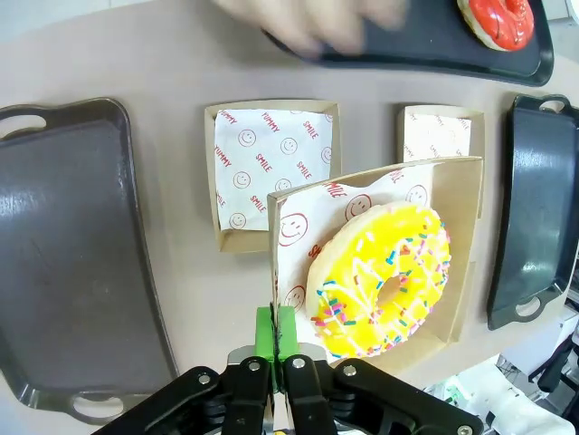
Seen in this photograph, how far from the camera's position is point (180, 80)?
298mm

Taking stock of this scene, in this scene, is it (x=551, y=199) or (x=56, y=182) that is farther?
(x=551, y=199)

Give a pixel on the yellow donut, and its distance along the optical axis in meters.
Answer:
(380,277), 0.165 meters

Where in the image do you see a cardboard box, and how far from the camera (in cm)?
(462, 227), 18.2 cm

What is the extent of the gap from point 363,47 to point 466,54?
0.155m

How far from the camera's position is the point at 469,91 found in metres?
0.374

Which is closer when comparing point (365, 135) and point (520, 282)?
point (365, 135)

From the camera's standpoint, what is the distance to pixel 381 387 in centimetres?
8.8

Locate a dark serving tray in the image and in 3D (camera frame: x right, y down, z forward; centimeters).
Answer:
[425,45], at (17.2, -21.5, 33.1)

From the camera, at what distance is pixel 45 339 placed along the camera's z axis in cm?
32.7

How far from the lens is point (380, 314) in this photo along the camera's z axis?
0.181m

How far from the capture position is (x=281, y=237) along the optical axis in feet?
0.497

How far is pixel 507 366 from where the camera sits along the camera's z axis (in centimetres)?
175.7

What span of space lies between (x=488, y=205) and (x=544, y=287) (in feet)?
1.016

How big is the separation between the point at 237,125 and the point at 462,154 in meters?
0.294

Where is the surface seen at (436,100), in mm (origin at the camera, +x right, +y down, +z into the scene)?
(194, -157, 365)

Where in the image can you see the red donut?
(497, 19)

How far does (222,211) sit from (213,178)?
0.121 feet

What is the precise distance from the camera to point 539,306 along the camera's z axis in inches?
19.91

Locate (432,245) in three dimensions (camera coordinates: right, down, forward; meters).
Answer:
(0.085, 0.012, 0.173)
